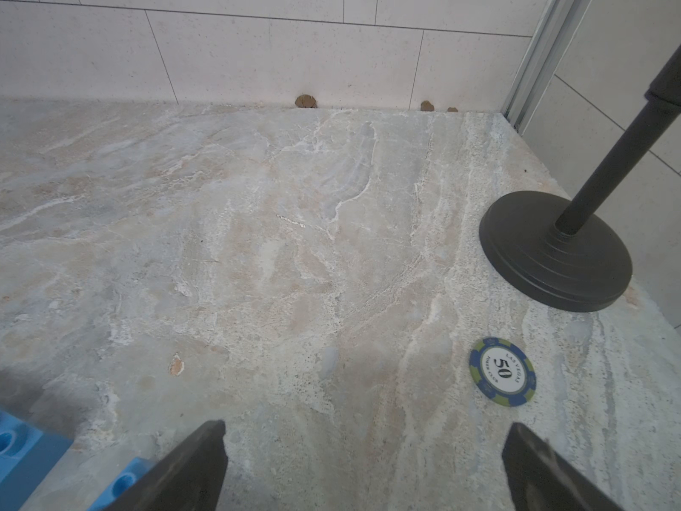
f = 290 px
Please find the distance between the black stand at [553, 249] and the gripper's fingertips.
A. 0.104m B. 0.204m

B

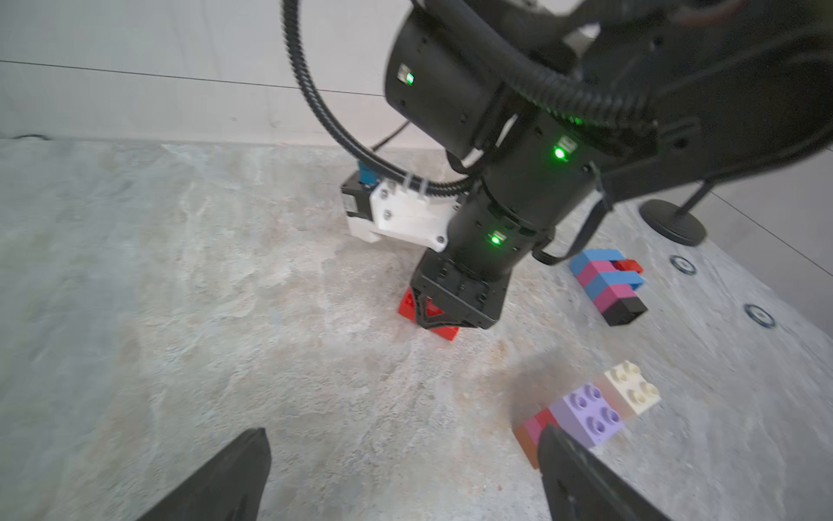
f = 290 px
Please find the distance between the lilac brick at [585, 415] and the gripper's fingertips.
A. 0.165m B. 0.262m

A

